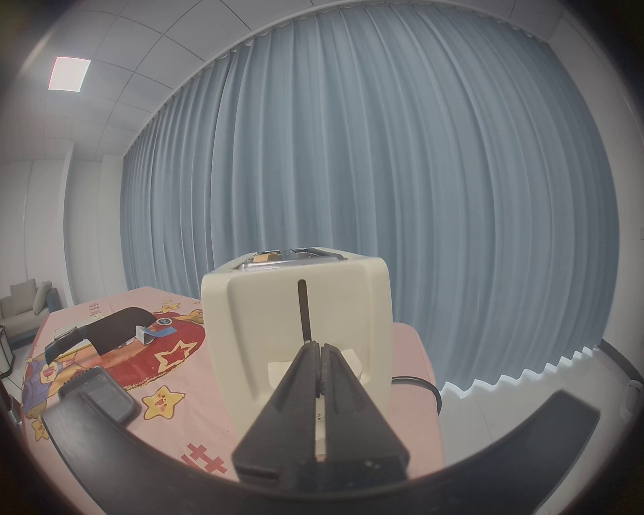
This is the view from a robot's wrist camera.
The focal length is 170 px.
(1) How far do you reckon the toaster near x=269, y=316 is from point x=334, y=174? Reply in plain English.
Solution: The vector from the toaster near x=269, y=316 to point x=334, y=174 has a length of 32.6 inches.
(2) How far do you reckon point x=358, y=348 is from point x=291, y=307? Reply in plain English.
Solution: The vector from point x=358, y=348 to point x=291, y=307 has a length of 2.0 inches.
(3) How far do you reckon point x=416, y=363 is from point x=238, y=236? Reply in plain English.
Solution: The vector from point x=416, y=363 to point x=238, y=236 has a length of 42.0 inches.
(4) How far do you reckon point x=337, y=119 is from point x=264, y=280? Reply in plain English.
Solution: The vector from point x=337, y=119 to point x=264, y=280 has a length of 38.9 inches.
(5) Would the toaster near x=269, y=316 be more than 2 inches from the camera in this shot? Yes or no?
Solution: Yes
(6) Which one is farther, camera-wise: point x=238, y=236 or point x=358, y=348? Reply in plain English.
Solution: Of point x=238, y=236 and point x=358, y=348, the more distant from the viewpoint is point x=238, y=236.
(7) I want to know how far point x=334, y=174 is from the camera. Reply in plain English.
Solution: From the lens, point x=334, y=174 is about 31.1 inches away.
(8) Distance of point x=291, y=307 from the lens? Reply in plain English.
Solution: The distance from the camera to point x=291, y=307 comes out to 3.6 inches.
